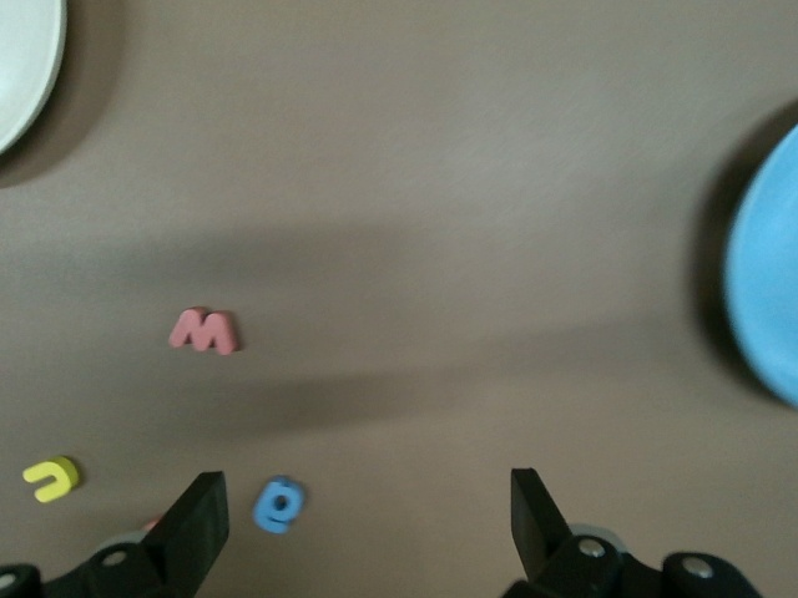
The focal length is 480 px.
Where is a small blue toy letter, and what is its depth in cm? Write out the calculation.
Pixel: (278, 505)
Endpoints: (260, 495), (296, 516)
Apparent size = sqrt((296 - 260)**2 + (516 - 495)**2) = 42 px
Physical size ~ 2.5 cm
Depth = focal length * physical size / apparent size = 480 * 2.5 / 42 = 28.6 cm
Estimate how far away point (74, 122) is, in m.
0.26
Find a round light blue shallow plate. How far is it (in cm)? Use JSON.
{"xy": [761, 273], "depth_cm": 27.6}
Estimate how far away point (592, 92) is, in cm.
26.2
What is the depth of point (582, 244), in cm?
27.8
